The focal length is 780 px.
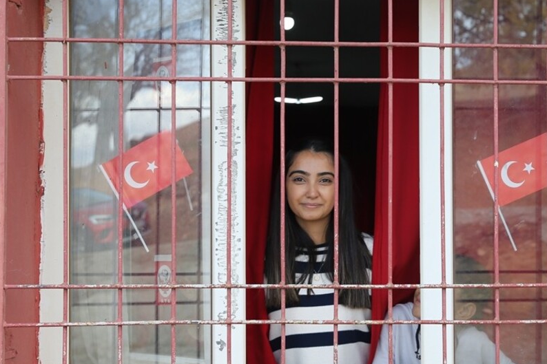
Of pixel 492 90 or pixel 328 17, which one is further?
pixel 328 17

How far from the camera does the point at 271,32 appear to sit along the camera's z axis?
3.10m

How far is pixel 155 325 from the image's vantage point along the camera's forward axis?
2573 mm

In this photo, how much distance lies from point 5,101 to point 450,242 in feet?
4.91

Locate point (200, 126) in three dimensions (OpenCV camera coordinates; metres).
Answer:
(-0.25, -0.19, 2.73)

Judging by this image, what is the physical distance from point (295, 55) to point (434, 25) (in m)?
2.60

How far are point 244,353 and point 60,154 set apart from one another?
35.9 inches

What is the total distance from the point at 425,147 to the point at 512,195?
357mm

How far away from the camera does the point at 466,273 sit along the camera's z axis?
2.69 metres

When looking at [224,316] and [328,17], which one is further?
[328,17]

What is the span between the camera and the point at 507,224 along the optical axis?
2676 millimetres

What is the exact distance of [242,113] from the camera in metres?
2.69

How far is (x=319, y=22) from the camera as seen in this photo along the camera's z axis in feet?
15.1

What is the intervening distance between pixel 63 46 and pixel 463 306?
5.33 ft

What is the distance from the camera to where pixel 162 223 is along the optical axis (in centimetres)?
272

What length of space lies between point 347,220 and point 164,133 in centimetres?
88

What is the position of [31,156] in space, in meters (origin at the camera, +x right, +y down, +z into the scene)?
(-0.78, -0.08, 2.61)

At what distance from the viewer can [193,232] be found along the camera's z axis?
2.71 metres

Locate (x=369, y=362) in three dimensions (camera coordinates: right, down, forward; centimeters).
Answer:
(37, 70, 296)

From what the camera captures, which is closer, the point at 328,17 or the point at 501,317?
the point at 501,317

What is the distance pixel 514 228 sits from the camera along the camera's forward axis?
2679 millimetres
